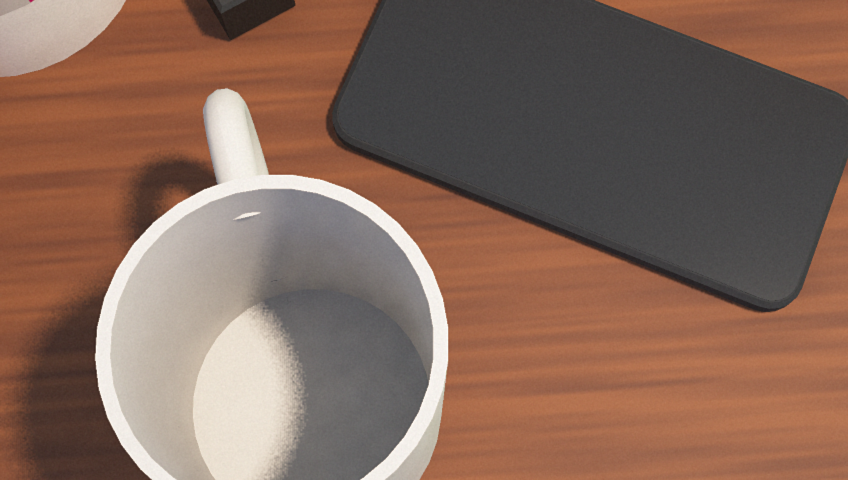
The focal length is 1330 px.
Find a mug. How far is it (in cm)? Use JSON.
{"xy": [272, 330], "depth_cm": 38.1}
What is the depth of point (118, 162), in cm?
39.8
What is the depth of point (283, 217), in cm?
30.7
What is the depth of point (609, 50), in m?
0.398
